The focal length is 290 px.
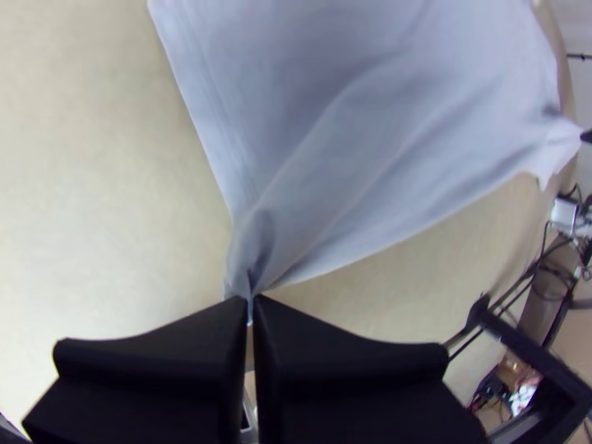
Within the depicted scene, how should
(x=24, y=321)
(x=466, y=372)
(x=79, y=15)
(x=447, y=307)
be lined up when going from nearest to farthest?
(x=79, y=15)
(x=24, y=321)
(x=447, y=307)
(x=466, y=372)

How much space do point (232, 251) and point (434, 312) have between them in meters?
0.237

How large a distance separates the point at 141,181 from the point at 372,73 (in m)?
0.162

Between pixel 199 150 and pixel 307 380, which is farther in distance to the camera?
pixel 199 150

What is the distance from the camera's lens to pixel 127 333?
6.17 inches

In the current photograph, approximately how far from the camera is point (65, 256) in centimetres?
12.9

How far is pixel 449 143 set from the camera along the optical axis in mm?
212

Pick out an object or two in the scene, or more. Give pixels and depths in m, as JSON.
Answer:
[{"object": "shirt", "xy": [367, 149], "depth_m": 0.181}]

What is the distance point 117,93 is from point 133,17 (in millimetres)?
48

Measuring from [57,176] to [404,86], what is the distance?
23.6cm

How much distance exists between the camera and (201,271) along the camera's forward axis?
0.165m

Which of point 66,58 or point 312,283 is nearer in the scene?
point 66,58

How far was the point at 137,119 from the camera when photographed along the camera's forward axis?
128 millimetres

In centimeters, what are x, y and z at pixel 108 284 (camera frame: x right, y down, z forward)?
(-11.4, 3.9, 14.4)

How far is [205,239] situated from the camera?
161 millimetres

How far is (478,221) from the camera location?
266 mm

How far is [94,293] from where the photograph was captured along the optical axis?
0.142 metres

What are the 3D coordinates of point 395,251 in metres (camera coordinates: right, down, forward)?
(0.081, 0.023, 0.222)
